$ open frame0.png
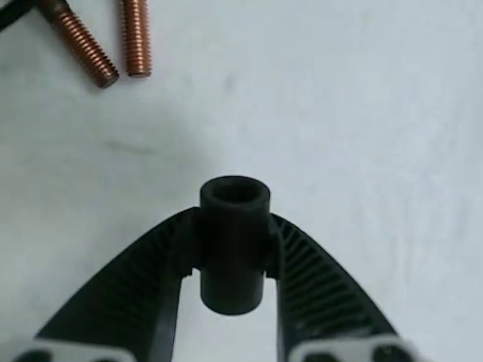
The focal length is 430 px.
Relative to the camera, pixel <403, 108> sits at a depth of 16.5 centimeters.
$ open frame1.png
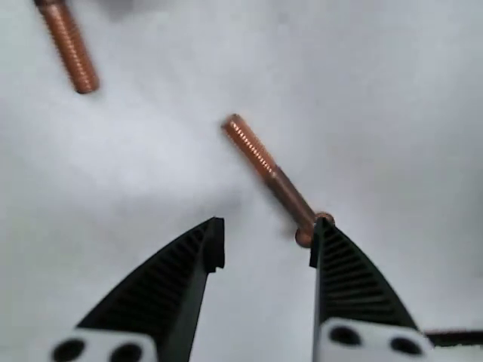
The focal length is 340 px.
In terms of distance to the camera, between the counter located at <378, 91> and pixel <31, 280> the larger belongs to pixel <31, 280>.
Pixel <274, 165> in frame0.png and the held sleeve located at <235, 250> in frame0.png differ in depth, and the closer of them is the held sleeve located at <235, 250> in frame0.png.
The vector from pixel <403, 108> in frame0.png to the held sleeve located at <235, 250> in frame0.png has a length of 9.2 centimeters.
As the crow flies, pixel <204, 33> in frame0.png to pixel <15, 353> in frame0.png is 12.1 centimeters.
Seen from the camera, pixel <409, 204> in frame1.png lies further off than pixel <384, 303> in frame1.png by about 8.6 centimeters.
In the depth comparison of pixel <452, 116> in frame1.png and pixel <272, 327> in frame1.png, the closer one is pixel <452, 116> in frame1.png.
